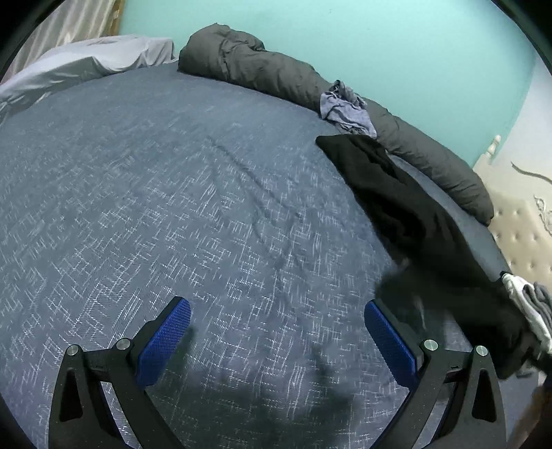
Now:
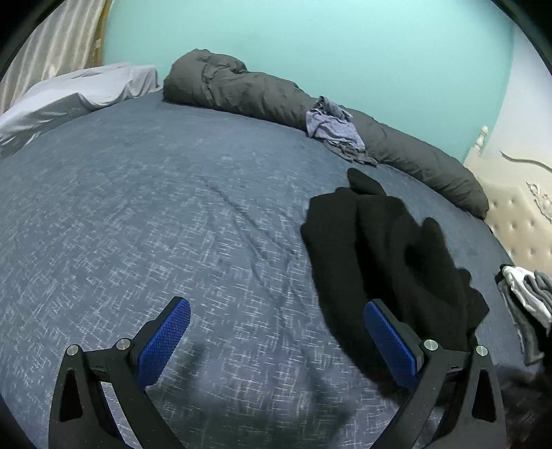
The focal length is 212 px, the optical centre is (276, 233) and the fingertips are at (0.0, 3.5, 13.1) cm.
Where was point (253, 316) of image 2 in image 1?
[248, 273]
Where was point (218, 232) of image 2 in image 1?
[221, 185]
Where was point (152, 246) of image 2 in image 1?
[149, 192]
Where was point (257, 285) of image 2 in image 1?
[257, 242]
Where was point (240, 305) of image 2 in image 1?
[236, 260]
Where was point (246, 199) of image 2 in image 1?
[253, 160]
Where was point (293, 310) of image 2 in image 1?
[293, 274]
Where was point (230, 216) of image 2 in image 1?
[235, 173]
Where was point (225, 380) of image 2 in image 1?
[208, 343]
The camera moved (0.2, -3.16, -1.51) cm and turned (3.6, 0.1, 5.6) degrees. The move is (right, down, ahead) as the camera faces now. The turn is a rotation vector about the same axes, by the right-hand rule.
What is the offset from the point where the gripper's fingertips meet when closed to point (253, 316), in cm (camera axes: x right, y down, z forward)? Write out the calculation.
Match in image 1: (248, 273)
Lens distortion: too large to triangulate
Depth ≈ 19.6 cm
Right of the camera ≈ -2.3 cm
Down from the camera ≈ 8.1 cm
Offset = (right, down, depth) − fingertips = (-2.3, 8.1, 19.6) − (0.0, 3.5, 13.1) = (-2.3, 4.6, 6.5) cm
Is that point where the fingertips would close? no
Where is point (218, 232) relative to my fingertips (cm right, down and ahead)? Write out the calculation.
Match in image 1: (221, 185)
Lens distortion: small
Without the rotation = (221, 185) rotated by (-3.6, -0.1, -5.6) degrees = (218, 204)
Shift in y = 204 − 232 = -28 px
Pixels from centre = 204 − 233 = -29 px
Depth = (focal length × move down − pixels from centre × move ahead) / shift = (212 × (-3.16) − (-29) × (-1.51)) / (-28) = (-669.92 − 43.79) / (-28) = -713.71 / (-28) = 25.5 cm
Right of the camera ≈ -7.2 cm
Down from the camera ≈ -0.2 cm
Offset = (right, down, depth) − fingertips = (-7.2, -0.2, 25.5) − (0.0, 3.5, 13.1) = (-7.2, -3.7, 12.4) cm
Is that point where the fingertips would close? no
